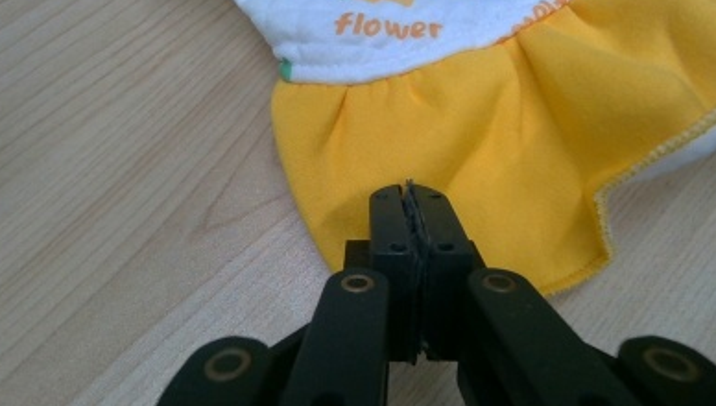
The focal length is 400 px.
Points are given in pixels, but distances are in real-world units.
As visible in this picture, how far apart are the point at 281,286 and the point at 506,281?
0.06 meters

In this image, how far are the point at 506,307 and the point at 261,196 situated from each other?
0.08 meters

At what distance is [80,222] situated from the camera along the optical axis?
0.377 ft

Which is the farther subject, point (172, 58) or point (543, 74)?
point (172, 58)

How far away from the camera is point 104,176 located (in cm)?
11.9

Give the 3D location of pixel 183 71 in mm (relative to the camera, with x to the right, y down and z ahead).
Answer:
(-57, -43, 130)

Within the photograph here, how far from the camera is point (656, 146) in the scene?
9.8 centimetres

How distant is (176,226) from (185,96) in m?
0.04

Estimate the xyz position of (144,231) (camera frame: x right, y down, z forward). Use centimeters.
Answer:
(-6.0, 0.8, 11.4)

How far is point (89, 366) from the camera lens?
0.337ft

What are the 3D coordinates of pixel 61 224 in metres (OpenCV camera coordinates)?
(-0.085, 0.006, 0.115)

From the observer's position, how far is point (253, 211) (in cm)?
11.5

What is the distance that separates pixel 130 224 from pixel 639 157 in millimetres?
139

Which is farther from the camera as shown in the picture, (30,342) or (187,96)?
(187,96)

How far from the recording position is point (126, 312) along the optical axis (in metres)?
0.11

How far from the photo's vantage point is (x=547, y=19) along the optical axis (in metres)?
0.12

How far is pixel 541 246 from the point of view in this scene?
0.10 metres

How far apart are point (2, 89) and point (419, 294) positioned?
0.15 m

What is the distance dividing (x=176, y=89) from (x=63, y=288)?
0.07 m

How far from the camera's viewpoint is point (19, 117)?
126 millimetres
